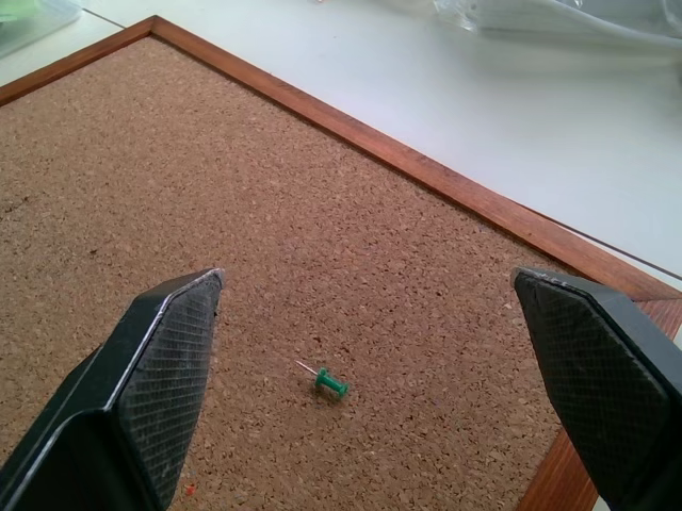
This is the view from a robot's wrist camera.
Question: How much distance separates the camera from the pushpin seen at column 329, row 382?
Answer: 16.1 centimeters.

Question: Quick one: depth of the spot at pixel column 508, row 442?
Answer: 14.8 centimeters.

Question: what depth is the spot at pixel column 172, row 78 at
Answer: 28.6 centimeters.

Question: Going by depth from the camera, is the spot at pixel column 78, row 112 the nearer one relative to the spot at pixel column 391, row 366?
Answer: No.

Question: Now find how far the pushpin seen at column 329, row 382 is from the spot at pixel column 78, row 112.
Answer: 24.2 centimeters.

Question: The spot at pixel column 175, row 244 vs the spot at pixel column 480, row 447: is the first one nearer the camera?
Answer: No.

